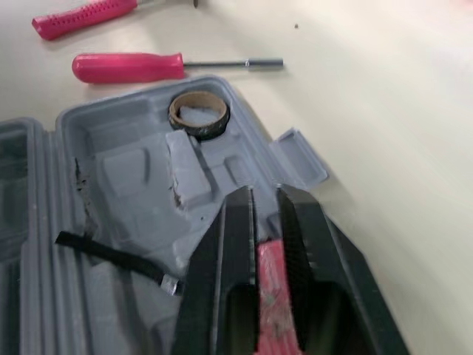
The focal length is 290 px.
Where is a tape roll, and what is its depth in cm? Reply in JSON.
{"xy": [194, 99], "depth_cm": 20.7}
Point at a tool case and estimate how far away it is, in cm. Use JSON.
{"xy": [102, 177], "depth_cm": 17.2}
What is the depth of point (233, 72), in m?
0.237
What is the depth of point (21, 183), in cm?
16.8
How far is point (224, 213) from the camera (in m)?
0.077
